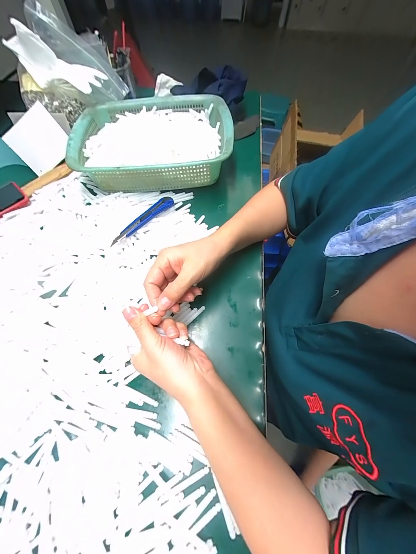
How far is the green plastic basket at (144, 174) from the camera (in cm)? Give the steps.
Endpoints: (65, 150), (234, 141)
Real span ≈ 34.7 cm
Span in pixels = sqrt((234 - 65)^2 + (150 - 141)^2) = 169 px
Focal length ≈ 210 px
Distance from the camera = focal length * real span / span in pixels = 210 * 34.7 / 169 = 43.1 cm
